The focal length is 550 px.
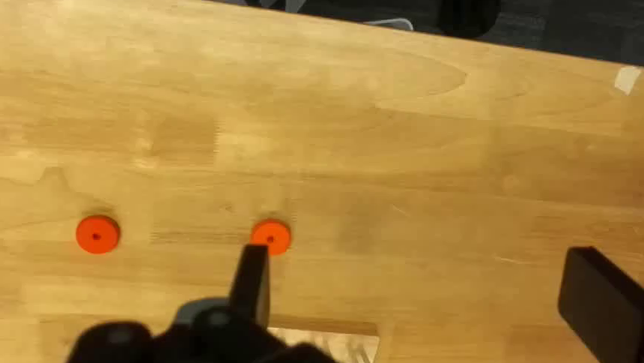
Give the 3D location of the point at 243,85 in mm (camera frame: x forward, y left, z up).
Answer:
(485, 69, 84)

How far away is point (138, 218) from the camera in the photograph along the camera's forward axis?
0.50 metres

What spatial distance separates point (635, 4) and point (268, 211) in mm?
1423

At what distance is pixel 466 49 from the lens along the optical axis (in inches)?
20.40

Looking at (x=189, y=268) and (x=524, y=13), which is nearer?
(x=189, y=268)

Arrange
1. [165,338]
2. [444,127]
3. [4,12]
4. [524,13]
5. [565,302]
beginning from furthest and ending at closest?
1. [524,13]
2. [444,127]
3. [4,12]
4. [565,302]
5. [165,338]

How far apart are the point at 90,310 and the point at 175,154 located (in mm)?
178

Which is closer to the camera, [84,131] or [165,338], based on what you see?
[165,338]

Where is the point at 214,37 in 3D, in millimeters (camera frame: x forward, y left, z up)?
(467, 91, 121)

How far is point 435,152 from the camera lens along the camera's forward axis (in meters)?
0.55

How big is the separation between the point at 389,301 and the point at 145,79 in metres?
0.33

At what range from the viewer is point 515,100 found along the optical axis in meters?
0.55

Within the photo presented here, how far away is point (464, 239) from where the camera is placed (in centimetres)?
58.6

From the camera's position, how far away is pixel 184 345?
110mm

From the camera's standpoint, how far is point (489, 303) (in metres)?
0.62

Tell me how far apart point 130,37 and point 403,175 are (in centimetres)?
27.9

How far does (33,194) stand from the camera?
0.48 m

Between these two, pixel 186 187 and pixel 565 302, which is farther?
pixel 186 187

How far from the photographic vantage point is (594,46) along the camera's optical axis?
5.017 ft

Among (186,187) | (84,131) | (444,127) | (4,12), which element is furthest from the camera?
(444,127)

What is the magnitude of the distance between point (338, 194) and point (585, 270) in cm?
39.5

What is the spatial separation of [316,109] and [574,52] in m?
1.26

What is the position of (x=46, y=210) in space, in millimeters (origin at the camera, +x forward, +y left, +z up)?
(484, 245, -26)
